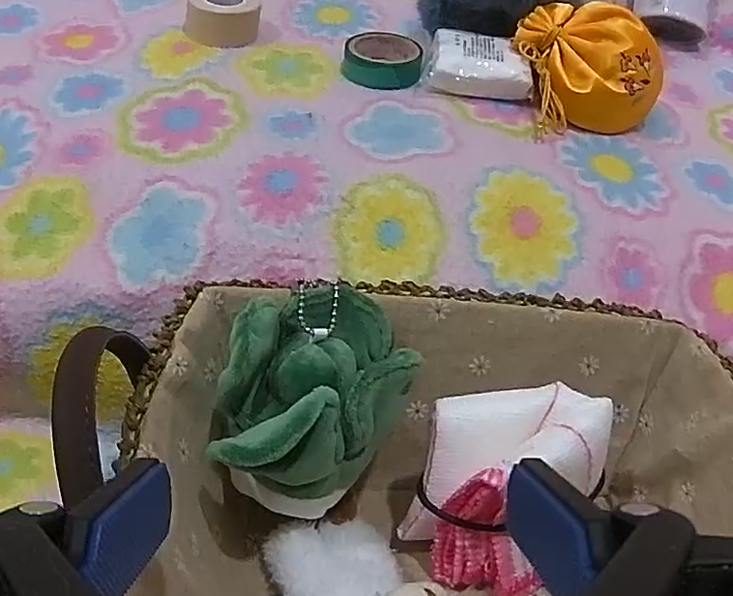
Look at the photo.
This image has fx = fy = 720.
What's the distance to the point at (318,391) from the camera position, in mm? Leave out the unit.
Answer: 233
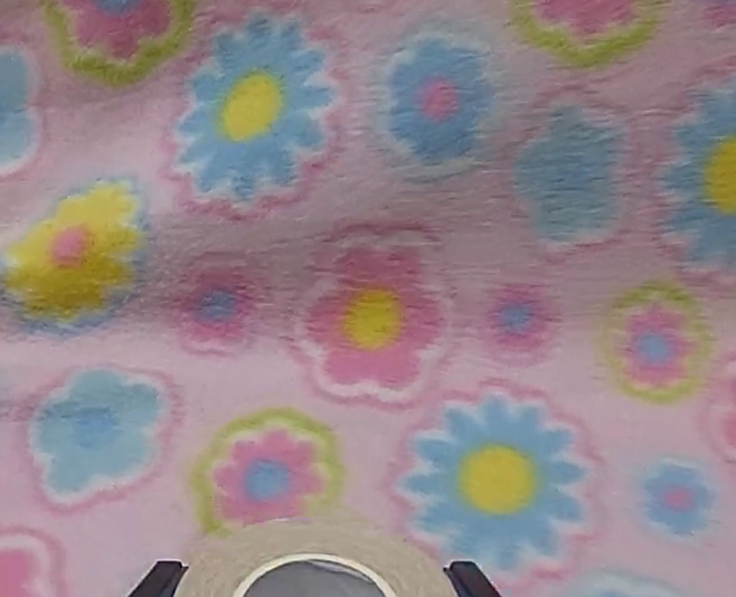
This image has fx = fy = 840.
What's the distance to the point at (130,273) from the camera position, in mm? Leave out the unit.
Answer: 297
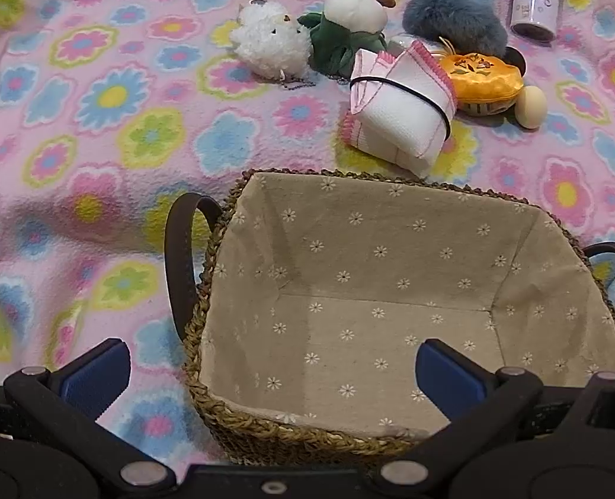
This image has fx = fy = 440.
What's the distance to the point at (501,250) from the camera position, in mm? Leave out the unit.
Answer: 312
